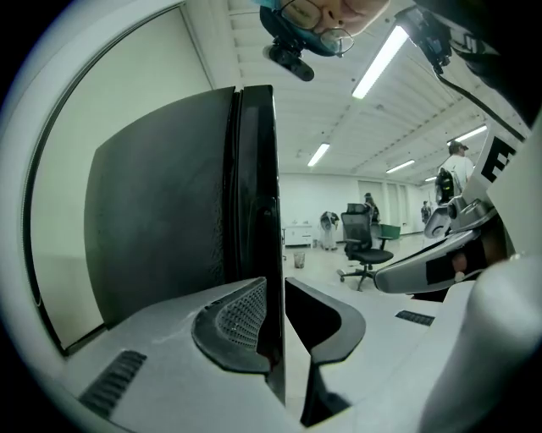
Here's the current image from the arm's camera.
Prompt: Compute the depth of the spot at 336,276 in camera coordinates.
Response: It's roughly 188.7 centimeters from the lens.

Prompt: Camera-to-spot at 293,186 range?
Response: Close to 468.5 centimeters.

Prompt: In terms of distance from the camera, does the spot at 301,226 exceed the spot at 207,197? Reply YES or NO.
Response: YES

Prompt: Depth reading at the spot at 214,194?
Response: Depth: 11.6 centimeters.

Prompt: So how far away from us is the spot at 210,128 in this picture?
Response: I'd say 12.0 centimeters.

